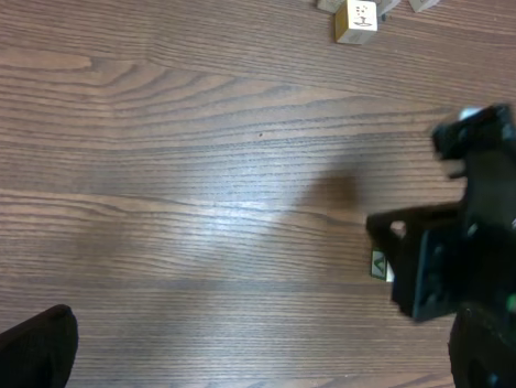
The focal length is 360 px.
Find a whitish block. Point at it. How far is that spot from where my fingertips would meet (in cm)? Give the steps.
Where the fingertips would meet: pixel (254, 326), depth ~ 9.5 cm
Whitish block: pixel (355, 17), depth ~ 34.2 cm
Ahead = object depth - fingertip depth = 34.2 - 9.5 = 24.7 cm
Right of the fingertips ~ 9.6 cm
Down from the fingertips ~ -20.9 cm
Straight-line distance = sqrt(ahead**2 + right**2 + down**2) = sqrt(24.7**2 + 9.6**2 + (-20.9)**2) = 33.7 cm
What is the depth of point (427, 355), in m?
0.366
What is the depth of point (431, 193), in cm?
38.0
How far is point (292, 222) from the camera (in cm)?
34.5
